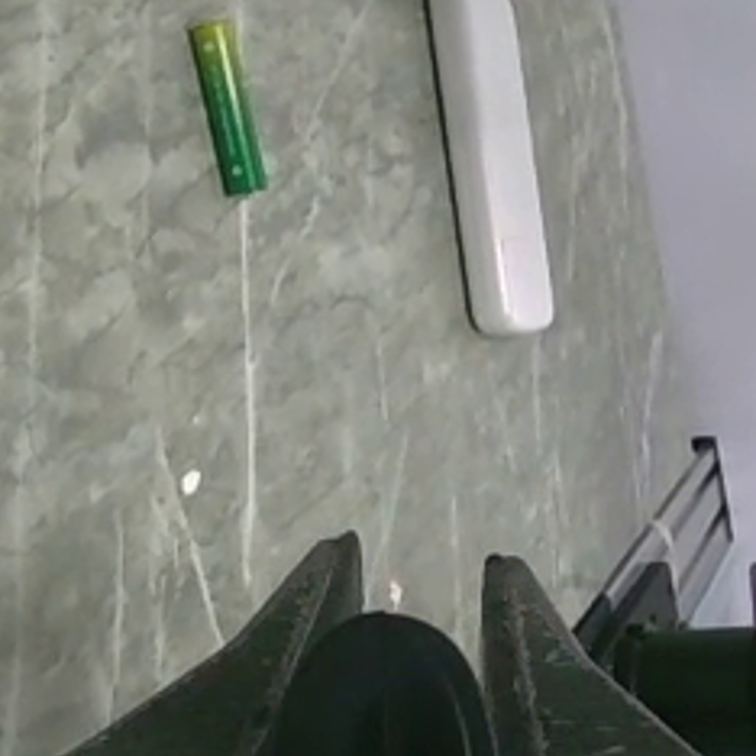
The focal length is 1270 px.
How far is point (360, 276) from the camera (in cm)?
39.1
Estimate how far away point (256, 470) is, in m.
0.324
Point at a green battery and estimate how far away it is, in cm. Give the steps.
Position in the image: (214, 40)
Edges: (210, 22), (248, 196)
Size in pixels = √((248 - 210)² + (196 - 22)²) = 178 px
Actual size ≈ 4.4 cm
Depth = focal length × actual size / size in pixels = 1270 × 4.4 / 178 = 31.4 cm
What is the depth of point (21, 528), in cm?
24.5
